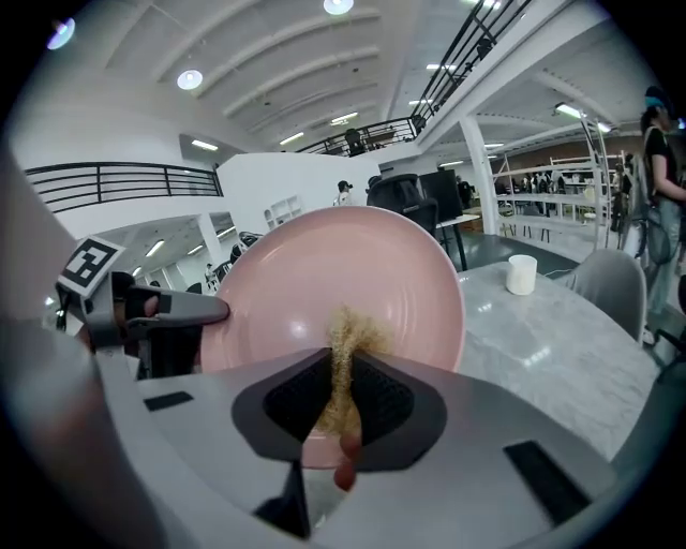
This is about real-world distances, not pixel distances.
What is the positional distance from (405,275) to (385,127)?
5.940m

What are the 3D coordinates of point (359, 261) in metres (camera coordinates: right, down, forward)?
(0.016, -0.008, 0.162)

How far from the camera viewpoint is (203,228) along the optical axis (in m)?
2.830

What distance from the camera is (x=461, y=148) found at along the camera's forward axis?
3.586m

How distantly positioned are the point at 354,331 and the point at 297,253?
12.6 cm

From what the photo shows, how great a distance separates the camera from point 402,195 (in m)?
0.670

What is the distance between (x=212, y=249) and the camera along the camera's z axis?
2989 mm

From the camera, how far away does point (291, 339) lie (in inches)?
5.93

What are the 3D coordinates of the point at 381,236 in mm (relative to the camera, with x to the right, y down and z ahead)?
(38, -34, 161)

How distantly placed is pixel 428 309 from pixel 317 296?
0.106 meters

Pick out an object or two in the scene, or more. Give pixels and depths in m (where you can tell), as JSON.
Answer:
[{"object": "cup", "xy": [523, 275]}, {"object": "thin tan sponge", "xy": [345, 370], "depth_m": 0.098}]

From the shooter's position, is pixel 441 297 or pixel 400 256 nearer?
pixel 441 297

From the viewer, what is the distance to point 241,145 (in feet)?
12.853

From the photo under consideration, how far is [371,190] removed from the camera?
70.4 centimetres

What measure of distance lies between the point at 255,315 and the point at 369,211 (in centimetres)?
17.3

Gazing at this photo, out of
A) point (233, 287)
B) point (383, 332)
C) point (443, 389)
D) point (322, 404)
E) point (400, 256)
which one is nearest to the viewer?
point (443, 389)

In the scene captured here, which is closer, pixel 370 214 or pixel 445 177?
pixel 370 214

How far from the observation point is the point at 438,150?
3983 millimetres
